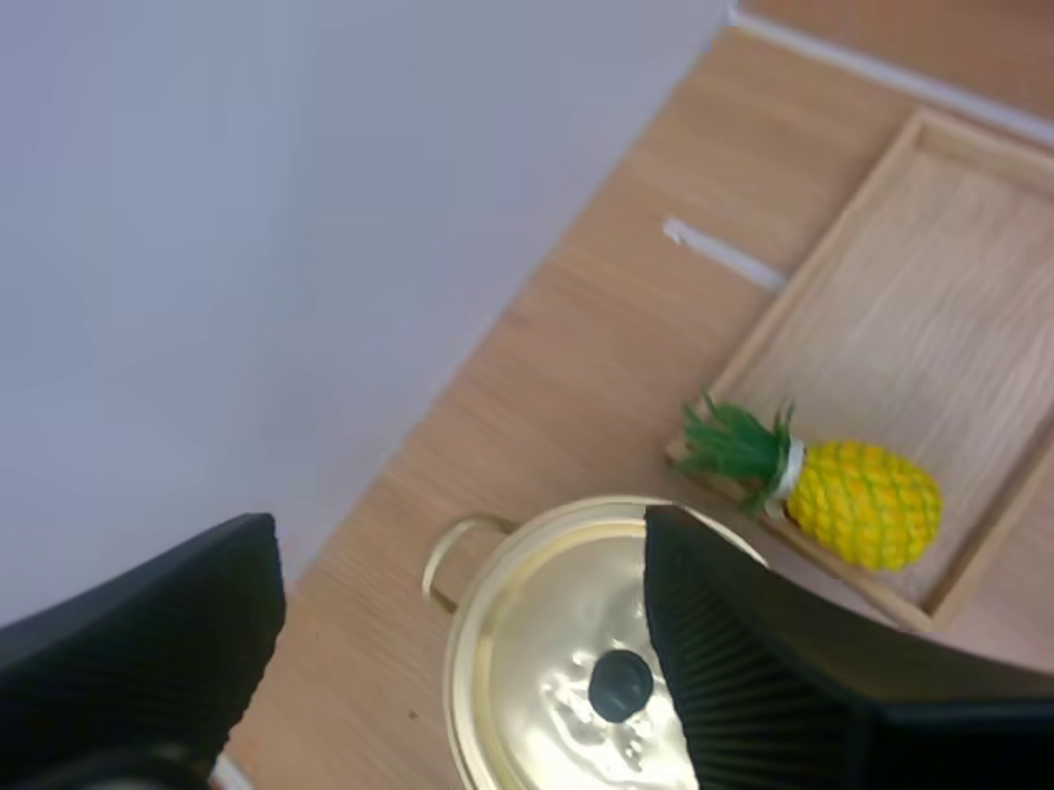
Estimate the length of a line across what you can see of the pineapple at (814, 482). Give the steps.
True size ≈ 12.1 cm
Edges: (687, 424), (934, 537)
Apparent size = √((934 − 687)² + (537 − 424)²) = 272 px
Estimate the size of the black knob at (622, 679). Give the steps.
True size ≈ 3.0 cm
Edges: (603, 718), (636, 653)
Apparent size = √((636 − 603)² + (718 − 653)²) = 73 px
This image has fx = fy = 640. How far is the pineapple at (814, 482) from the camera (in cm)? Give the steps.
Distance from the camera = focal length × true size ÷ apparent size = 640 × 12.1 ÷ 272 = 28.5 cm
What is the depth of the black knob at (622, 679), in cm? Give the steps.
Distance from the camera = focal length × true size ÷ apparent size = 640 × 3.0 ÷ 73 = 26.3 cm
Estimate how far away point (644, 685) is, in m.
0.270
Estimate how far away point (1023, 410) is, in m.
0.338
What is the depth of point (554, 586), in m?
0.311
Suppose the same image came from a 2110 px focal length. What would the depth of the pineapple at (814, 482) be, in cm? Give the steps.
Distance from the camera = focal length × true size ÷ apparent size = 2110 × 12.1 ÷ 272 = 93.9 cm
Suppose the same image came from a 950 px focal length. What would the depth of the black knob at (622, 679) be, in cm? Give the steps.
Distance from the camera = focal length × true size ÷ apparent size = 950 × 3.0 ÷ 73 = 39.0 cm
